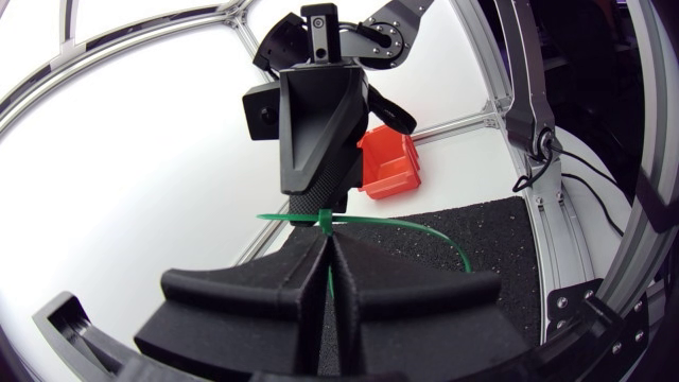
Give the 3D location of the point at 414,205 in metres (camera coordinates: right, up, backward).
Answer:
(0.192, -0.073, -0.519)

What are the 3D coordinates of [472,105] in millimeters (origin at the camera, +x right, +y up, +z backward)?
(446, 210, -635)

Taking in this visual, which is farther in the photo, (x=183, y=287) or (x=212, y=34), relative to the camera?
(x=212, y=34)

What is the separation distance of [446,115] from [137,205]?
0.92 meters

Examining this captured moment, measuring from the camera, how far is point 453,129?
0.69 metres

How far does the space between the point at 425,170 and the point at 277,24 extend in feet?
1.77

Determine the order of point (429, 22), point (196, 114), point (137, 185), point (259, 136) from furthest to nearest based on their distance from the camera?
1. point (196, 114)
2. point (429, 22)
3. point (137, 185)
4. point (259, 136)

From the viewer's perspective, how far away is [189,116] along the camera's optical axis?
0.61 m

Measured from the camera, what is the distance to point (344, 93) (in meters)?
0.13

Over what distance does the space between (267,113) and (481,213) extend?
38.9 centimetres

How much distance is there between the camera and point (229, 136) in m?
0.72

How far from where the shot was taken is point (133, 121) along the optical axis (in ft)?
1.55

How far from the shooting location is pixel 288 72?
132 millimetres

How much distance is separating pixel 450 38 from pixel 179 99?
812mm

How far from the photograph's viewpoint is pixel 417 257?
37.4 centimetres

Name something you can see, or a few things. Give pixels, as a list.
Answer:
- green cable tie [323,221]

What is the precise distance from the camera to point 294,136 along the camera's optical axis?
0.12 metres

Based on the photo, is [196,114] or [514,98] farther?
[196,114]
